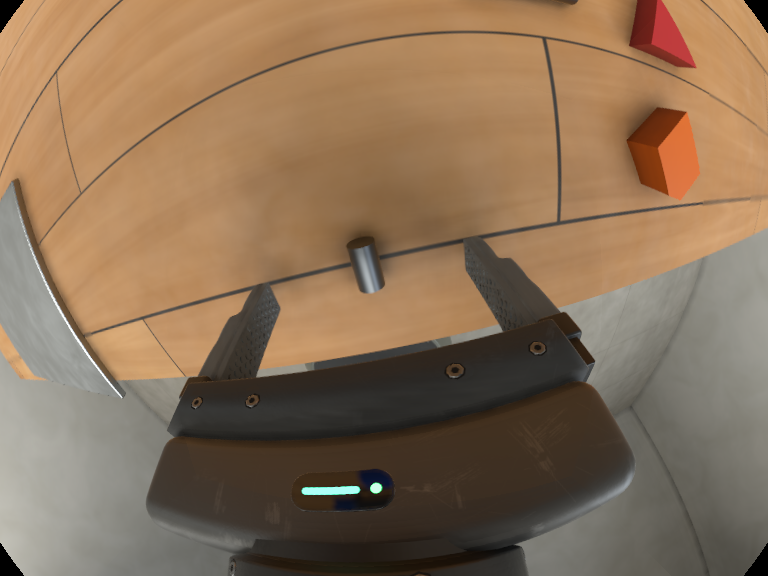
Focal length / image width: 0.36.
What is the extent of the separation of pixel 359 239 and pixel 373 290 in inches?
1.16

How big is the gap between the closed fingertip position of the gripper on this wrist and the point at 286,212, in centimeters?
5.7

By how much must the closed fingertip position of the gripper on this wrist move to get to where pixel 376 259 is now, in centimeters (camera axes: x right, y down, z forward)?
(0.6, -0.8, -0.3)

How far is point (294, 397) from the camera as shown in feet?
0.20

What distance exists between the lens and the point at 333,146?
5.01 inches

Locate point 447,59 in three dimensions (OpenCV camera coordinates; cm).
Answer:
(3.2, -11.5, 10.4)

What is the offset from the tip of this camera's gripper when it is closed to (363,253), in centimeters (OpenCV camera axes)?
(-0.1, -1.1, -0.9)

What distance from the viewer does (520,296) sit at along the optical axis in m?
0.09

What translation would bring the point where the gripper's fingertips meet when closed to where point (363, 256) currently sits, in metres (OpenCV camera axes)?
(-0.001, -0.009, -0.008)

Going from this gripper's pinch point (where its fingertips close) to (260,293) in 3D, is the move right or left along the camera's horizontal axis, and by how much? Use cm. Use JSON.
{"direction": "left", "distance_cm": 5.7}

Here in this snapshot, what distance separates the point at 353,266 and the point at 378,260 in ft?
0.05

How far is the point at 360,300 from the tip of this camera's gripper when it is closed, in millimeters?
30

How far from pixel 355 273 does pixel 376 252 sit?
0.02 meters

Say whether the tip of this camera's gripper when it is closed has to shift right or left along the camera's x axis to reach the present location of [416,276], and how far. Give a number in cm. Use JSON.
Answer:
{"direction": "right", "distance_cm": 3.0}

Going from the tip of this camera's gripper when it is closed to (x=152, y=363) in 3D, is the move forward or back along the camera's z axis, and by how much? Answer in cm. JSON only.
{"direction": "forward", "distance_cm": 5.3}

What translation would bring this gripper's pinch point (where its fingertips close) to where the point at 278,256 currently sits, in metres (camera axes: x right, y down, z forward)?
(-0.053, -0.012, 0.005)

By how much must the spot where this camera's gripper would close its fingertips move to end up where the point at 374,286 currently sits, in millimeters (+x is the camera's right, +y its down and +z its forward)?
(5, 6, 2)

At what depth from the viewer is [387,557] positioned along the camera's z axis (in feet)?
0.09

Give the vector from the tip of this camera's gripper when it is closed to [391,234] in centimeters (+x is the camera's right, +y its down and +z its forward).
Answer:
(1.4, -2.3, 0.3)

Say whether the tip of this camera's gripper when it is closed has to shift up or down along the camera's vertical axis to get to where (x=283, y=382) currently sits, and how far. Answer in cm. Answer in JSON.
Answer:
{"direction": "down", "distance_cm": 3.1}
